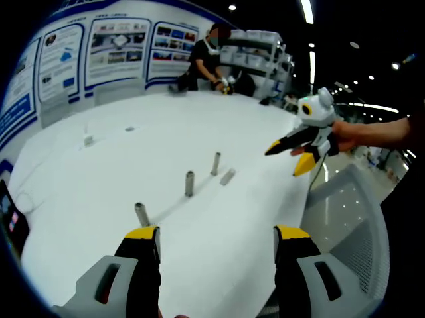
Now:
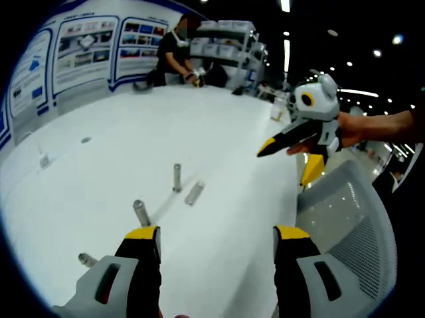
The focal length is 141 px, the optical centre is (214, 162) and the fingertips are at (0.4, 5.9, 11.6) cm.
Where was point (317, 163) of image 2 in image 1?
[307, 159]
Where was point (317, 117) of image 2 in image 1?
[314, 124]
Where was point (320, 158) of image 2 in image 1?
[310, 156]
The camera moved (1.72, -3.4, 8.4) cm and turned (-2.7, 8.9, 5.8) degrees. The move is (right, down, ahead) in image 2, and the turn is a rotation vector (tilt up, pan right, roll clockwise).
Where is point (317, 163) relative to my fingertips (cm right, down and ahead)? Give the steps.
In image 1: (307, 159)
Lens distortion: too large to triangulate
Depth ≈ 14.5 cm
Right of the camera ≈ 13.1 cm
Down from the camera ≈ 0.1 cm
From the fingertips = (right, down, depth) - fingertips = (13.1, 0.1, 14.5) - (0.4, 5.9, 11.6) = (12.7, -5.8, 2.9) cm
If I closed now, would that point be between the fingertips? no
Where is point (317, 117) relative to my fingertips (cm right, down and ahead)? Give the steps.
In image 1: (314, 124)
Lens distortion: too large to triangulate
Depth ≈ 19.0 cm
Right of the camera ≈ 17.9 cm
Down from the camera ≈ -7.8 cm
From the fingertips = (right, down, depth) - fingertips = (17.9, -7.8, 19.0) - (0.4, 5.9, 11.6) = (17.5, -13.7, 7.4) cm
If I closed now, would that point be between the fingertips? no
